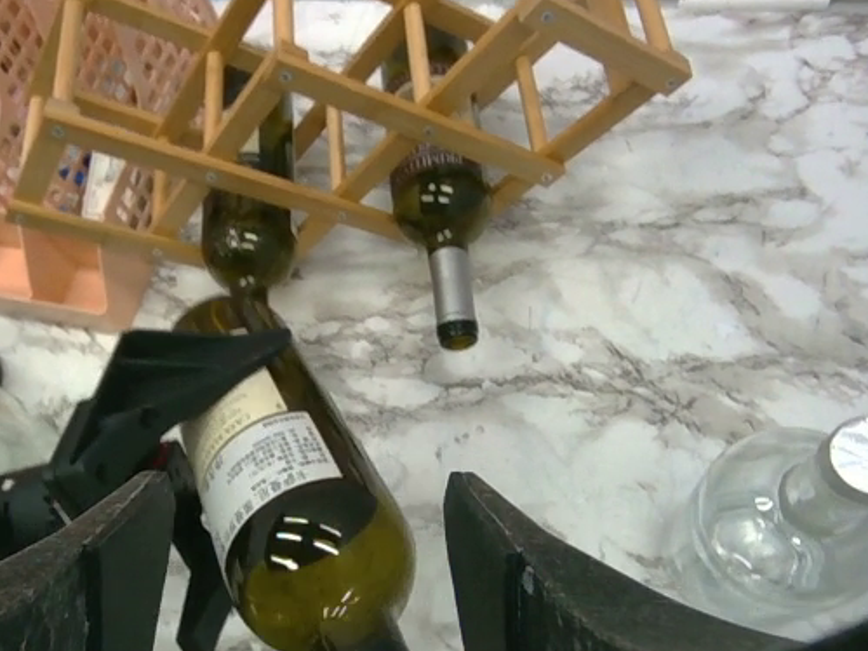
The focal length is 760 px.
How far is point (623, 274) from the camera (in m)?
0.593
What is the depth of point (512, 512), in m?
0.115
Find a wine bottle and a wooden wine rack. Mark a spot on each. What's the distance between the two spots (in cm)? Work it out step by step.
Wine bottle: at (305, 523), depth ≈ 27.0 cm
Wooden wine rack: at (183, 154), depth ≈ 50.6 cm
Gap across the image ≈ 22.5 cm
Depth gap = 50.6 - 27.0 = 23.6 cm
Total distance = √(gap across the image² + depth gap²) = √(22.5² + 23.6²) = 32.6 cm
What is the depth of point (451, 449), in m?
0.572
